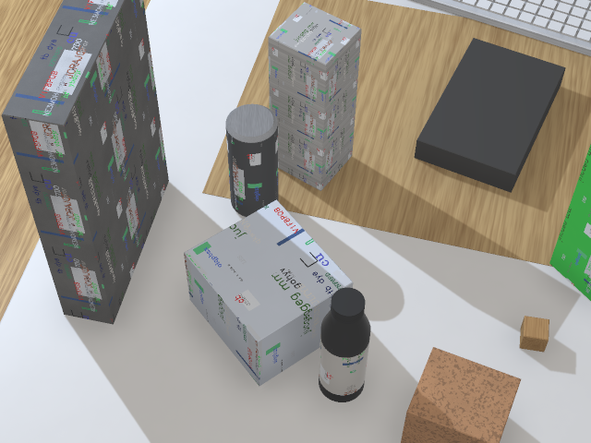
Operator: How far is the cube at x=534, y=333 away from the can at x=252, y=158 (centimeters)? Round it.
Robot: That's roughly 33 cm.
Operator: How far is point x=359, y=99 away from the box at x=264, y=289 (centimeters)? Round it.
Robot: That's roughly 36 cm.
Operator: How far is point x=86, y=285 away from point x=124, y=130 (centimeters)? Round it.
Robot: That's roughly 16 cm.
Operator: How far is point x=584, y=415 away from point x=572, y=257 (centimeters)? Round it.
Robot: That's roughly 17 cm.
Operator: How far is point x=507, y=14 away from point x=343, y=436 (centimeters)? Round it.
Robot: That's roughly 62 cm.
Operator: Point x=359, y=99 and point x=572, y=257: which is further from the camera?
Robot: That's point x=359, y=99.
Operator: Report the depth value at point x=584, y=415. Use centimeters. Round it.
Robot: Maybe 103 cm.
